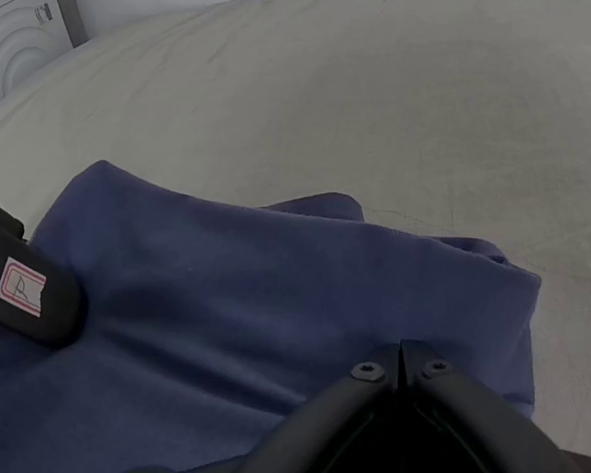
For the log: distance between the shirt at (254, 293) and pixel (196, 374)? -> The vector from the shirt at (254, 293) to pixel (196, 374) has a length of 4.6 centimetres.
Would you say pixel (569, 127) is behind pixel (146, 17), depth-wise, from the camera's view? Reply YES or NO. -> NO
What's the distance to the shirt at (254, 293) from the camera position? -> The distance from the camera to the shirt at (254, 293) is 15.4 centimetres.
